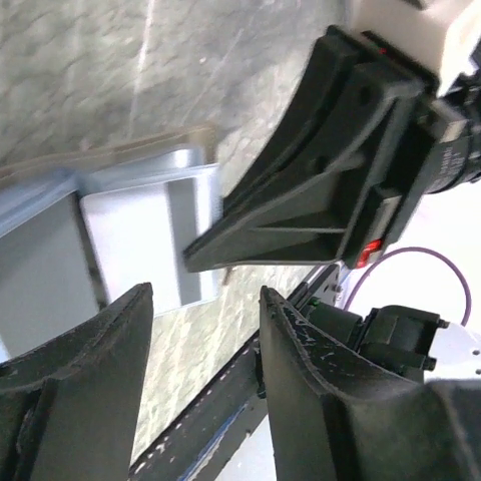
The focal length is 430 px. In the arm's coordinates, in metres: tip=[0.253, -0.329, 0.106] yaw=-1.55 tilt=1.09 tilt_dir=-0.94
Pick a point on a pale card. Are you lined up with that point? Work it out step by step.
Pale card: pixel (135, 235)
Where the gripper would land if lowered straight down: (43, 243)
Gap right in the picture ≈ 0.029 m
Gap up in the picture ≈ 0.000 m
Picture right, in the arm's axes = (cos(yaw), sin(yaw)) = (cos(-1.55), sin(-1.55)) = (0.021, -1.000)
Picture up, in the arm's axes = (-sin(yaw), cos(yaw)) = (1.000, 0.021)
Move = gap right × picture right + gap up × picture up = 0.029 × (0.021, -1.000) + 0.000 × (1.000, 0.021) = (0.001, -0.029) m
New position = tip + move = (0.253, -0.329) + (0.001, -0.029) = (0.254, -0.358) m
Distance to move = √(0.001² + (-0.029)²) = 0.029 m
Lined up (within 0.02 m)? 0.029 ≥ 0.02, so no
